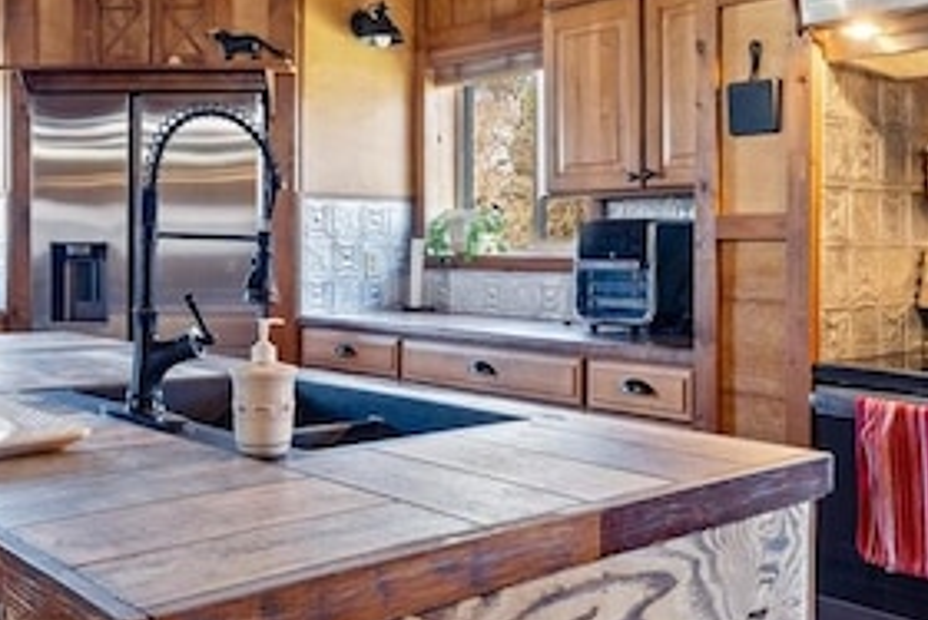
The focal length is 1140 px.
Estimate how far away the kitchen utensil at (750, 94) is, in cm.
295.5
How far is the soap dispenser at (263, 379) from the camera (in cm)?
155.1
